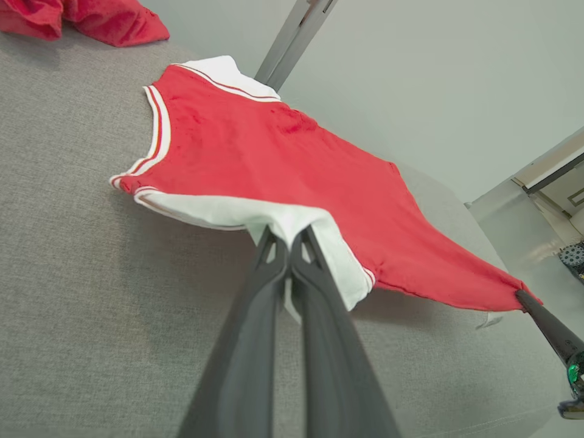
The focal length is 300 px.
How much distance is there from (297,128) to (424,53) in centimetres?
55.4

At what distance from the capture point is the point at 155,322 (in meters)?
0.195

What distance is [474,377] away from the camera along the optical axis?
1.224 feet

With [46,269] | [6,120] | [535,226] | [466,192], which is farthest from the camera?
[535,226]

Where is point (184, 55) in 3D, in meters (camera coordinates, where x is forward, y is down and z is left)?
(0.401, -0.230, 0.151)

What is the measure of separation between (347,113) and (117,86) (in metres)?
0.703

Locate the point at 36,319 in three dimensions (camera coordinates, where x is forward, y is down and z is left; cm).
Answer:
(16.0, 5.8, 14.6)

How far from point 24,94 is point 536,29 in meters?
1.063

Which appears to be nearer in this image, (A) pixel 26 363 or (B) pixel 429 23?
(A) pixel 26 363

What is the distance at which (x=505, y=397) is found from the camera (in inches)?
15.59

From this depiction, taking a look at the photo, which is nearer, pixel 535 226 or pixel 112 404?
pixel 112 404

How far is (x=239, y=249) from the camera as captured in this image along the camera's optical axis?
0.259m

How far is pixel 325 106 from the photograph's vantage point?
84.2 centimetres

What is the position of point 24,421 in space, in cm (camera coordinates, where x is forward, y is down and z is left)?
(14.2, 10.5, 13.8)

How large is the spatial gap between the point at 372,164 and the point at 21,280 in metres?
0.478

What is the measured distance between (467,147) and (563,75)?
31.3 cm

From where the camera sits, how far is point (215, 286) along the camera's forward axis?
0.755 ft

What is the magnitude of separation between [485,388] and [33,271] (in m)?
0.483

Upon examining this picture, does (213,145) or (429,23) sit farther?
(429,23)

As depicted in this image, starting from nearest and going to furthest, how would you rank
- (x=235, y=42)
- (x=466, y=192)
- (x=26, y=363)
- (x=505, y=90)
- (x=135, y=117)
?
1. (x=26, y=363)
2. (x=135, y=117)
3. (x=235, y=42)
4. (x=505, y=90)
5. (x=466, y=192)

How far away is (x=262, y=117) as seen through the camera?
1.258ft

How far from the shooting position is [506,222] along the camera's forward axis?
8.685ft

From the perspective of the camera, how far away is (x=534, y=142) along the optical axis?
1.042 metres
